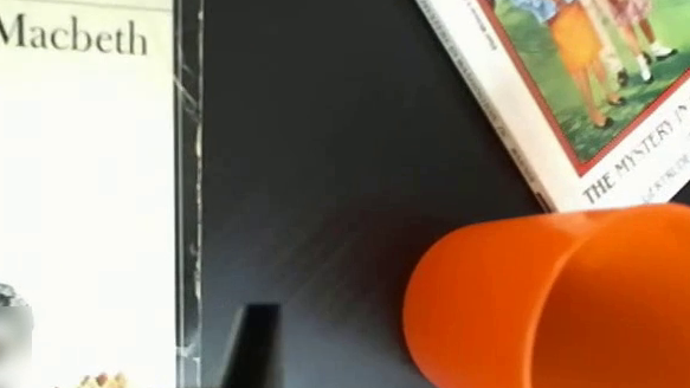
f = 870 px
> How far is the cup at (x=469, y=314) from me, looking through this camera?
229 mm
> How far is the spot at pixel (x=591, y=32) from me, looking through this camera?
294 mm
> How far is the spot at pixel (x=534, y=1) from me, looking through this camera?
285 mm
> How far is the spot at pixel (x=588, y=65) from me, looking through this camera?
293 mm
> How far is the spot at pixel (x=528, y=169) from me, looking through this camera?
289 mm
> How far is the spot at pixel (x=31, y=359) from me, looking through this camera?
219 mm
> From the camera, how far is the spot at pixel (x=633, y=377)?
247 mm
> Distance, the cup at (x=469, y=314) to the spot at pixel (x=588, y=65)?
110 mm
